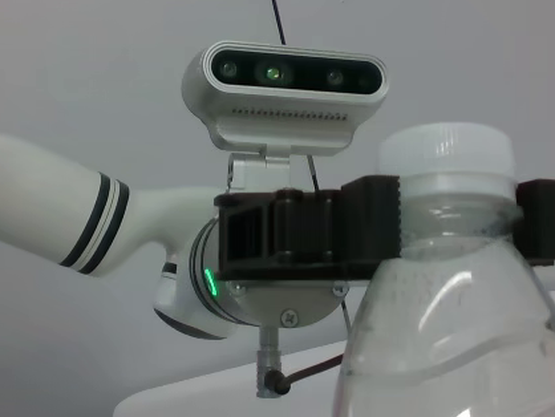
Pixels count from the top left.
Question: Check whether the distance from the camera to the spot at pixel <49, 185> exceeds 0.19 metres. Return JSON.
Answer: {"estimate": true}

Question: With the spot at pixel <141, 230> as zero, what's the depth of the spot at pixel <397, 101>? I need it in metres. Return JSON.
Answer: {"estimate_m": 0.312}

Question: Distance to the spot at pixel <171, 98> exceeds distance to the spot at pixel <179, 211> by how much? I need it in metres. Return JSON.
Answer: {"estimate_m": 0.282}

